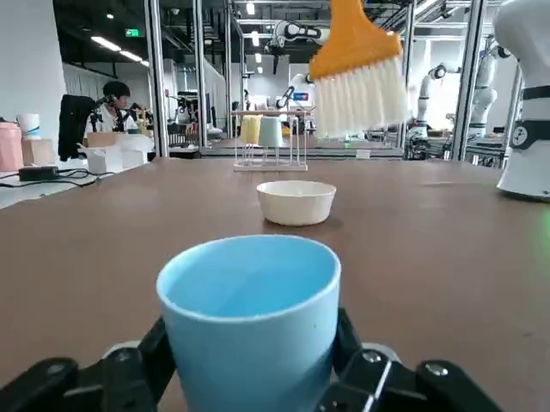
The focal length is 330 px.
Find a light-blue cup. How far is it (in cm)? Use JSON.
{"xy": [249, 302], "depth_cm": 16.1}
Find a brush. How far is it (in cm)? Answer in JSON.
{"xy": [356, 70], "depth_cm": 32.8}
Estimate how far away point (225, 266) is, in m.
0.156
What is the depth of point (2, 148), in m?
1.030
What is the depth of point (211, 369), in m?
0.103
